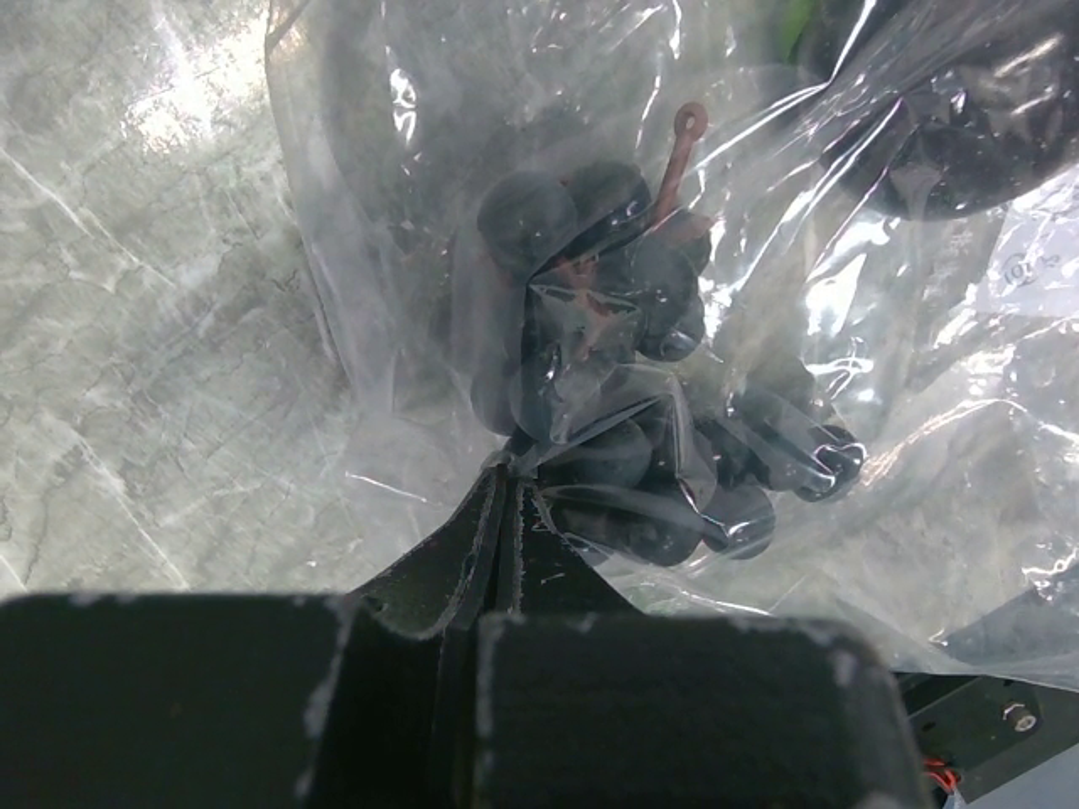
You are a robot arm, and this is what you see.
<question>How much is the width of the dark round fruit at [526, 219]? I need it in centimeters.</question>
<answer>From the image, the width of the dark round fruit at [526, 219] is estimated at 2.3 cm.</answer>
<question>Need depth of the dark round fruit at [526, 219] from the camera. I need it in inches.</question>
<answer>The distance from the camera to the dark round fruit at [526, 219] is 6.0 in.</answer>
